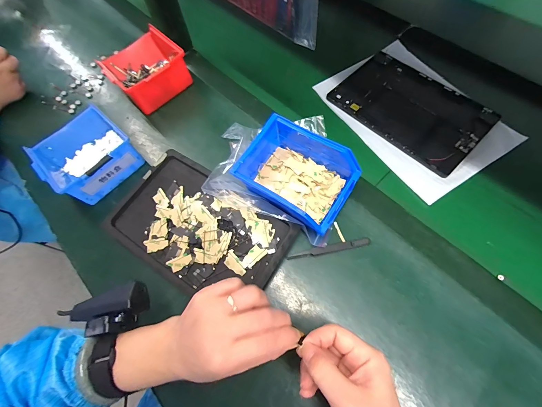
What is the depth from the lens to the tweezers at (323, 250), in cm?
35.9
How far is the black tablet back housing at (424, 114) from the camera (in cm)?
44.4
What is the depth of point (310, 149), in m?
0.332
